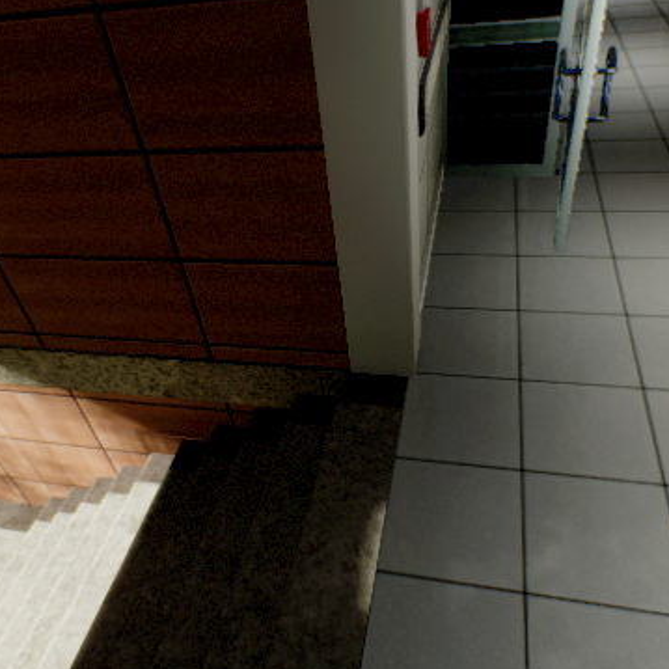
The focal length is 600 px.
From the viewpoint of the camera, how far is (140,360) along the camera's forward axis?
312 centimetres

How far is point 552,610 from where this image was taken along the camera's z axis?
1.92 meters

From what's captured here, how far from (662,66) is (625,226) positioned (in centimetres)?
274

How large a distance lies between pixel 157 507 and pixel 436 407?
5.44 ft

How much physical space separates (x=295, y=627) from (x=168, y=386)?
5.35ft

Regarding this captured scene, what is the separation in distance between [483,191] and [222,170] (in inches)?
89.1

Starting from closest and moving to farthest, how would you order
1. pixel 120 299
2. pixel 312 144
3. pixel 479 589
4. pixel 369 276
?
pixel 479 589, pixel 312 144, pixel 369 276, pixel 120 299

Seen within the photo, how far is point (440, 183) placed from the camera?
4052 millimetres

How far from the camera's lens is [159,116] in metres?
2.21

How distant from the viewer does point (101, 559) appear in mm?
3195

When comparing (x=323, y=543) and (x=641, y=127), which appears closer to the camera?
(x=323, y=543)

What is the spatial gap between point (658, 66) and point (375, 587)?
5.35 m

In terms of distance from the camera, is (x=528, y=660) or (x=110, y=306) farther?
(x=110, y=306)

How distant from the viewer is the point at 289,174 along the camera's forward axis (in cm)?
227

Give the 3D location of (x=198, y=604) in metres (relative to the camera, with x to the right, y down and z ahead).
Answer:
(-0.56, 1.12, 2.41)

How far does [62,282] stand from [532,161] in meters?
3.04

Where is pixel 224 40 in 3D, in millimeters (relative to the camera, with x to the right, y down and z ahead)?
(-368, -971, 1990)

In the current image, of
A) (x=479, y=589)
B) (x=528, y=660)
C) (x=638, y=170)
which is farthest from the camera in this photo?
(x=638, y=170)

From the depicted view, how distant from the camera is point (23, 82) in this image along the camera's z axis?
7.33 feet

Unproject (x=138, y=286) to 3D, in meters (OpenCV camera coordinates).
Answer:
(-0.93, -0.23, 2.81)

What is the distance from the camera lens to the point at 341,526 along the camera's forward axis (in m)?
2.23

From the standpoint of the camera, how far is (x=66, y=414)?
3.66 metres

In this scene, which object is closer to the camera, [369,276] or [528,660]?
[528,660]
